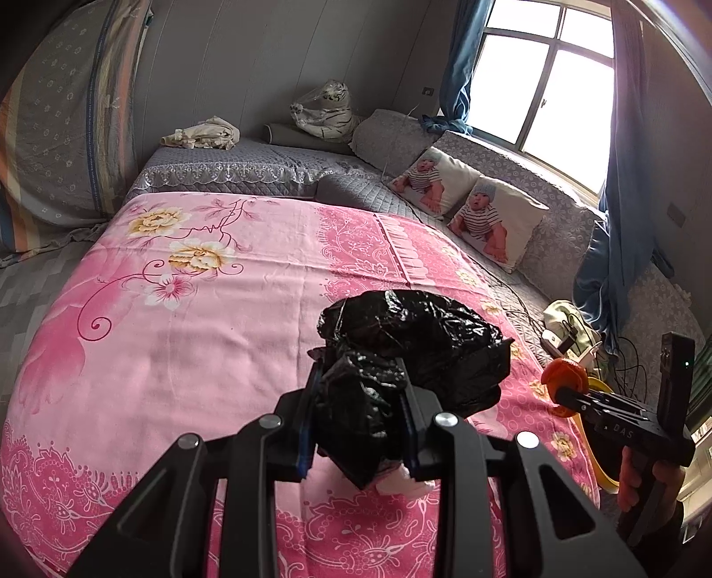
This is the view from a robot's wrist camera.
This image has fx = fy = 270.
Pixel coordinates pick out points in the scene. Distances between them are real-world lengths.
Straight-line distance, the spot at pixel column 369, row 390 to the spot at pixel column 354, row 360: 0.6 inches.
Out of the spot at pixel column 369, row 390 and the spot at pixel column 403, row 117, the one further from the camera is the spot at pixel column 403, row 117.
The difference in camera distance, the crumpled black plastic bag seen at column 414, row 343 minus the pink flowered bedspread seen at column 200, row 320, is -4.9 inches.
